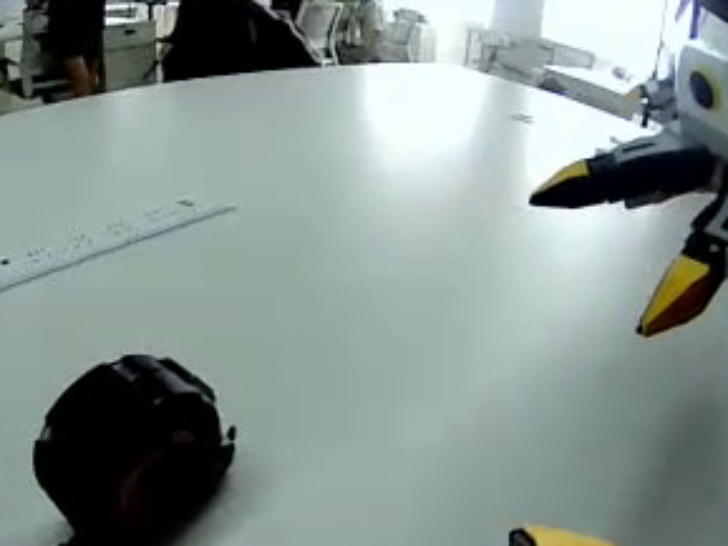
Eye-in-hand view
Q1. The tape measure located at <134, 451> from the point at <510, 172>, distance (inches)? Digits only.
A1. 29.2

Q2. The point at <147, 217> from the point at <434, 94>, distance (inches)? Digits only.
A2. 38.8

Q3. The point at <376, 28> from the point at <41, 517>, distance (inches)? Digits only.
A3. 194.1

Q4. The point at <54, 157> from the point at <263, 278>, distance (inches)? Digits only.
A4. 16.2

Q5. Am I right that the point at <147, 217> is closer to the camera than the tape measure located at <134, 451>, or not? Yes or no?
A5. no

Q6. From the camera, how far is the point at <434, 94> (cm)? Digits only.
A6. 130.2

